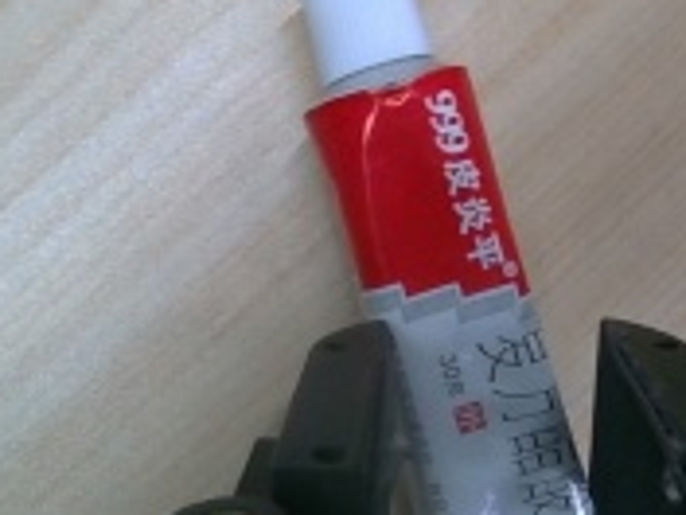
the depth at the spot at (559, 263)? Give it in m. 0.125 metres
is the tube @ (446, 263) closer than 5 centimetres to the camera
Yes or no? no
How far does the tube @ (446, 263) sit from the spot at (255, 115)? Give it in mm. 41 millimetres
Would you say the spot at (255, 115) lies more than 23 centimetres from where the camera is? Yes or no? no
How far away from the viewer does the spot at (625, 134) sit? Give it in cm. 12.8 centimetres
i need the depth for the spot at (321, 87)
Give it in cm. 11.9 centimetres
